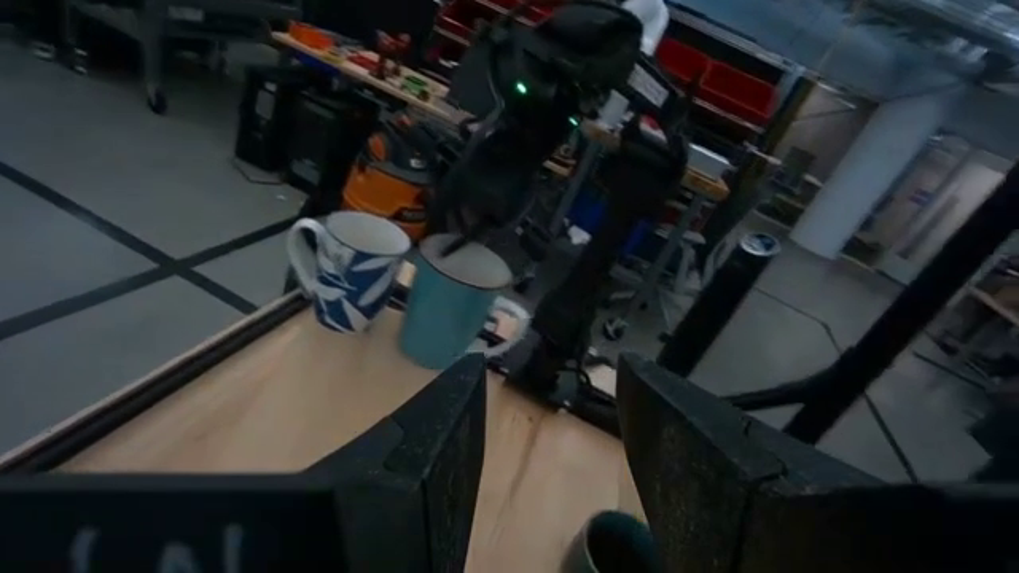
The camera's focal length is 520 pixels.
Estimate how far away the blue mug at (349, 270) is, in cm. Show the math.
Physical size ≈ 11.1 cm
Edge pixels: (287, 244), (392, 288)
Size in the image = √((392 − 287)² + (288 − 244)²) = 114 px
Depth = focal length × physical size ÷ size in the image = 520 × 11.1 ÷ 114 = 50.6 cm
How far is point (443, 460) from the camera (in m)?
0.065
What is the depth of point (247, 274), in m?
2.213
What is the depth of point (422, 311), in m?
0.507
